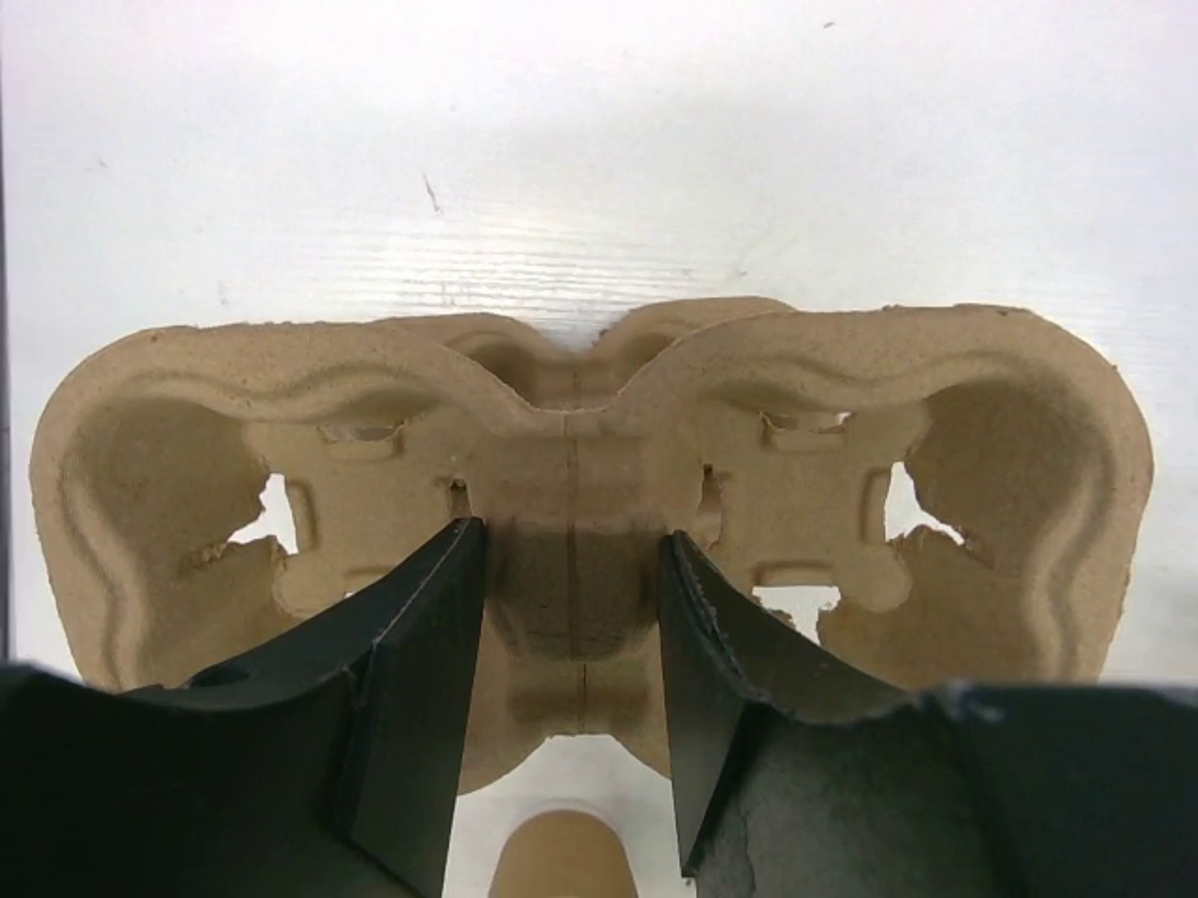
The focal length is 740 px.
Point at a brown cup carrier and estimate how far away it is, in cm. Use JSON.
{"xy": [792, 496], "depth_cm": 17.7}
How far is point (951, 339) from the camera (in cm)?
12.6
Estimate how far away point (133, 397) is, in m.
0.13
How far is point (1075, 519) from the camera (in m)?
0.14
